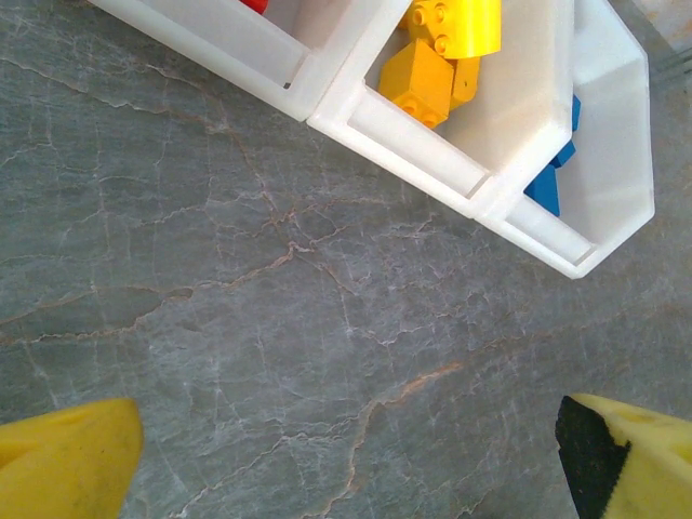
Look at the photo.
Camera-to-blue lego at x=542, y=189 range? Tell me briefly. Approximately 29.5cm.
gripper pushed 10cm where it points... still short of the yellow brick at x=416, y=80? Yes.
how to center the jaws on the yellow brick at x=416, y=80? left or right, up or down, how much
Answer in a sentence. Correction is 3.8cm right and 6.0cm up.
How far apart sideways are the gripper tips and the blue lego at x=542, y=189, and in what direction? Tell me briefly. About 13.6cm right.
